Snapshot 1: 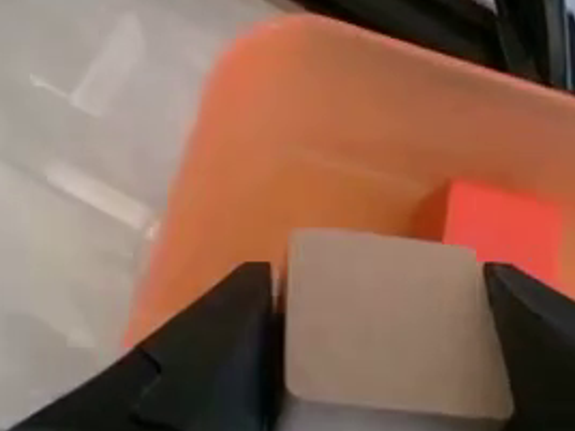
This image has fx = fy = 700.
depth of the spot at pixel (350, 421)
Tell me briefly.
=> The depth is 91 mm.
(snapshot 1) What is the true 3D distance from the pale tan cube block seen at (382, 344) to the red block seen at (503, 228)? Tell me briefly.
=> Around 99 mm, point to point.
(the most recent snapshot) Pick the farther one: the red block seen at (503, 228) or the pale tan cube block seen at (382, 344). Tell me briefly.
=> It's the red block.
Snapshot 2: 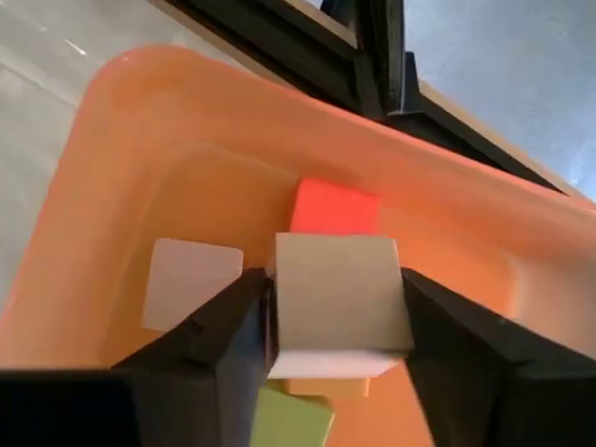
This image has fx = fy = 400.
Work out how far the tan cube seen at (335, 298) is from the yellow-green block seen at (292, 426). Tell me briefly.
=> They're about 79 mm apart.
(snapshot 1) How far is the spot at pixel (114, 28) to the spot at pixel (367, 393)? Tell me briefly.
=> About 169 mm.
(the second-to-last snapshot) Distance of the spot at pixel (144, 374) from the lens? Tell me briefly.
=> Somewhere near 69 mm.
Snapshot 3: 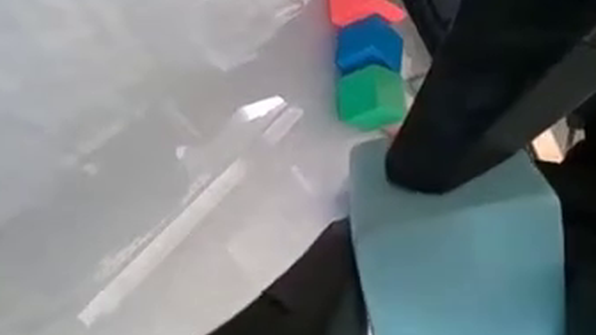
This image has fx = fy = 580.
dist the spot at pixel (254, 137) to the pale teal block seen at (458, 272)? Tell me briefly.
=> About 221 mm apart.
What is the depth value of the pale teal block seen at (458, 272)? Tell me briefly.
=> Looks like 81 mm.
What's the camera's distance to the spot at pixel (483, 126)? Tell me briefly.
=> Roughly 87 mm from the viewpoint.
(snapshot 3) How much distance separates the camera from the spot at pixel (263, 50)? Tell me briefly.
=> 315 mm or so.
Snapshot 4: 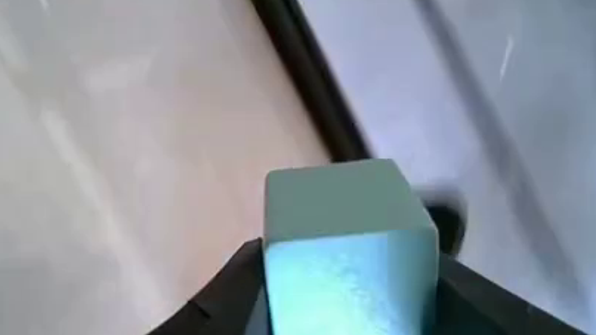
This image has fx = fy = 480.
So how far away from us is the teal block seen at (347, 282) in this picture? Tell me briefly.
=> The teal block seen at (347, 282) sits about 83 mm away.
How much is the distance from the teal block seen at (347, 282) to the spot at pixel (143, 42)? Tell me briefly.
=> roughly 250 mm
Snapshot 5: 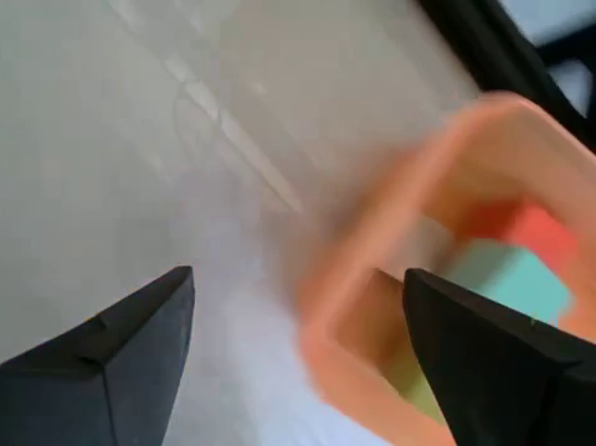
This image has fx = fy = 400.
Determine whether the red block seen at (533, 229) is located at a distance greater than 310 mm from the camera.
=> no
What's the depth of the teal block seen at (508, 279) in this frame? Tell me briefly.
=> The depth is 190 mm.
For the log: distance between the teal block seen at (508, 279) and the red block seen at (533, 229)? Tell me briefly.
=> Straight line: 29 mm.
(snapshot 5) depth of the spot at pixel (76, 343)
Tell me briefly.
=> Approximately 60 mm.
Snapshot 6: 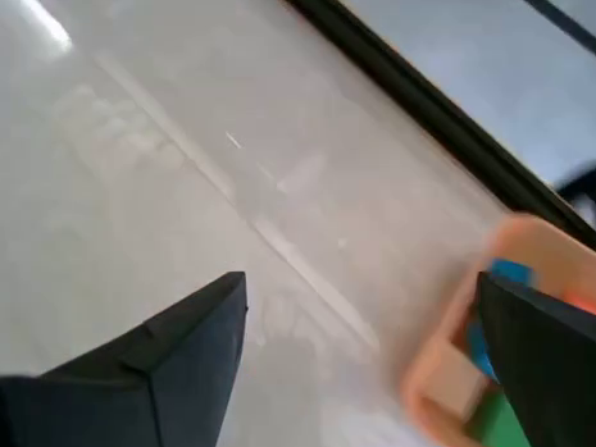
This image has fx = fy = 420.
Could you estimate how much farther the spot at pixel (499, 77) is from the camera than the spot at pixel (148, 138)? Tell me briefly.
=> Roughly 1033 mm farther from the camera.
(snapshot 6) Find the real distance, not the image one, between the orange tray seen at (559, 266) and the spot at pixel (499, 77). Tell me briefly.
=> Around 1321 mm.
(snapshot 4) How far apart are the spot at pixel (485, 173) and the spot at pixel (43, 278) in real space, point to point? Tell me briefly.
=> About 355 mm, straight-line.
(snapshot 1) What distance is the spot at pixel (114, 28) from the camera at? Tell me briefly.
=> Estimated at 222 mm.
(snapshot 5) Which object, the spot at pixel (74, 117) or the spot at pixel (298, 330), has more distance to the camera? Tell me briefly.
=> the spot at pixel (298, 330)
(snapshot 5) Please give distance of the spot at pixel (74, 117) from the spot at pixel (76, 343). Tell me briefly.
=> Estimated: 159 mm.
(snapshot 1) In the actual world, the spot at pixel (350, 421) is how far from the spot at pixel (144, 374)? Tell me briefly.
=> Around 33 mm.
